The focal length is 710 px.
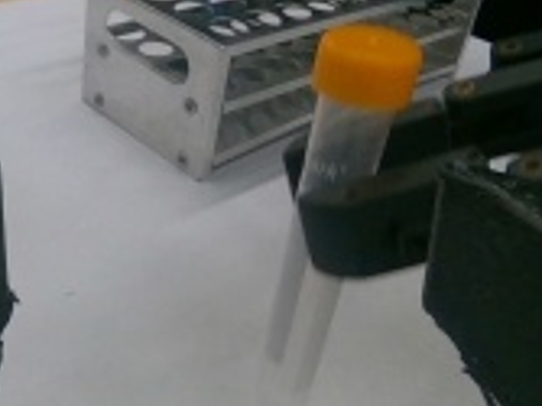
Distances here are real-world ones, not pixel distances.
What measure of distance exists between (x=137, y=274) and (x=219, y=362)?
2.16 inches

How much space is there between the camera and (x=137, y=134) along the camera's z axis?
373 mm

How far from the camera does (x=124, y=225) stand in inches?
12.28

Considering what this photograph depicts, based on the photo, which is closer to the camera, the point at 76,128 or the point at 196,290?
the point at 196,290

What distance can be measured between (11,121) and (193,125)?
105 mm

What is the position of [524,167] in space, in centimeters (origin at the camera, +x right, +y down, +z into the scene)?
(4.9, -0.7, 15.1)

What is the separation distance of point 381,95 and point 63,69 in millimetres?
322

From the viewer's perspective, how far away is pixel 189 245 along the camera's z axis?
311mm

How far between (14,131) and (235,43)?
130 millimetres

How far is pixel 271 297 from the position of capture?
0.294m

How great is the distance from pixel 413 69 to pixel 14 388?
0.166 metres

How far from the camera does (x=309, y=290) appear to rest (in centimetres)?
17.5

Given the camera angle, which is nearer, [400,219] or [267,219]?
[400,219]

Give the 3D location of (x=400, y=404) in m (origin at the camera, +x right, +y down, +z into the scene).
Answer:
(0.044, 0.071, 0.261)

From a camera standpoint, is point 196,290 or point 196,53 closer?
point 196,290

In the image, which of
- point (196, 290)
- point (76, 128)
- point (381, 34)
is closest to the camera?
point (381, 34)

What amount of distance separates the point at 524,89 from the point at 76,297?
0.175 metres

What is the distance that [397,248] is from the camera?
0.529ft

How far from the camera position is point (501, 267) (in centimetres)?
9.1

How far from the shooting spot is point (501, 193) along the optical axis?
92 mm

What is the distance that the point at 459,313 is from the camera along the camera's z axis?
3.94 inches

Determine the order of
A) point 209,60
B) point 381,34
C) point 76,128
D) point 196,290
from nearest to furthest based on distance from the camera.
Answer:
point 381,34, point 196,290, point 209,60, point 76,128

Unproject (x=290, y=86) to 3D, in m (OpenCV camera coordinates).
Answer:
(0.008, -0.060, 0.369)
